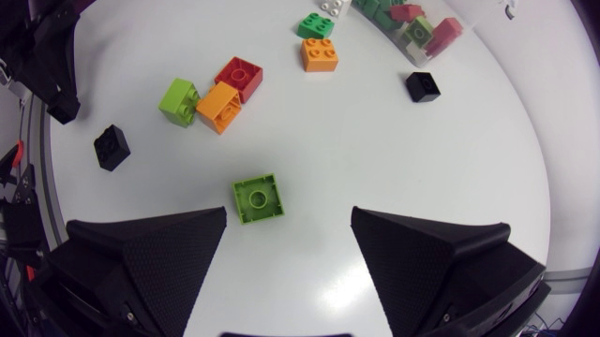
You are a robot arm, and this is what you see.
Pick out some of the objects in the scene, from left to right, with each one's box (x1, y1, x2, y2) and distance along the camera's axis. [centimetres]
1. lime green toy brick: [158, 78, 200, 127]; 15.0 cm
2. orange toy brick: [196, 81, 241, 134]; 15.4 cm
3. red toy brick: [215, 57, 262, 103]; 17.8 cm
4. green toy brick: [232, 174, 284, 224]; 15.7 cm
5. green toy brick: [297, 13, 334, 39]; 20.4 cm
6. orange toy brick: [301, 38, 338, 72]; 18.8 cm
7. clear plastic container: [352, 0, 504, 67]; 18.5 cm
8. green toy brick: [374, 7, 403, 31]; 22.3 cm
9. red toy brick: [390, 5, 426, 22]; 18.6 cm
10. green toy brick: [404, 16, 433, 48]; 18.8 cm
11. black toy brick: [406, 72, 441, 102]; 19.6 cm
12. white toy brick: [406, 42, 428, 66]; 21.6 cm
13. red toy brick: [425, 18, 462, 56]; 15.1 cm

